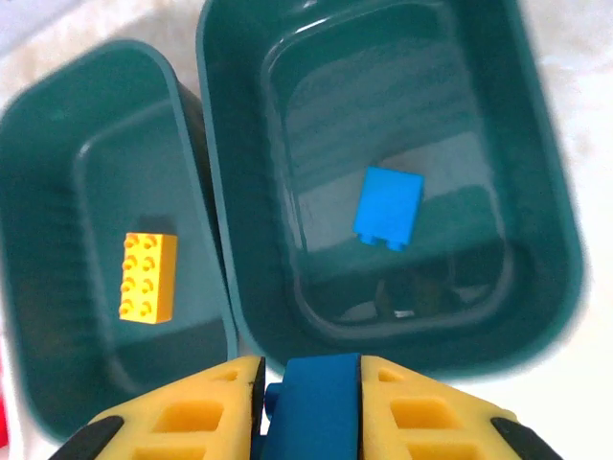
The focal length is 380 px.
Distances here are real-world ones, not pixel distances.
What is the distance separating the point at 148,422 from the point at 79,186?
31.5 centimetres

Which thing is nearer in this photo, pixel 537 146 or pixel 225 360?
pixel 537 146

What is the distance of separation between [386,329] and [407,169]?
0.101 m

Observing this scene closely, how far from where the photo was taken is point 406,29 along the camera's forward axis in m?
0.244

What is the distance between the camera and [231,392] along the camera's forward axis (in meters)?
0.071

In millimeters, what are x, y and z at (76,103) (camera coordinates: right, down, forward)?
(-171, -97, 277)

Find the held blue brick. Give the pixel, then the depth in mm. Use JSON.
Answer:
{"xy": [313, 425], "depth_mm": 69}

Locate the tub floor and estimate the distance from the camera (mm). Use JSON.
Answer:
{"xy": [388, 205], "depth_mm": 210}

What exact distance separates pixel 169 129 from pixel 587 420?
33.3 cm

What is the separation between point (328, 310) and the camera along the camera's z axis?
0.815 ft

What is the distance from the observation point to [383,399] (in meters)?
0.069

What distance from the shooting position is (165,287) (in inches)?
10.89

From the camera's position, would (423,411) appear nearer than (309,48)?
Yes

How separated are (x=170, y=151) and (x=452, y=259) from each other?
22.1 cm

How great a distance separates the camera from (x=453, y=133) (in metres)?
0.232

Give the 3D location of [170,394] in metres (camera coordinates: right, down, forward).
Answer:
(-0.026, 0.030, 0.071)

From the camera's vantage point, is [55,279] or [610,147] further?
[55,279]

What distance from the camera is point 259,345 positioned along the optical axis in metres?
0.194

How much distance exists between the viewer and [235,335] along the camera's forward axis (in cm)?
19.8
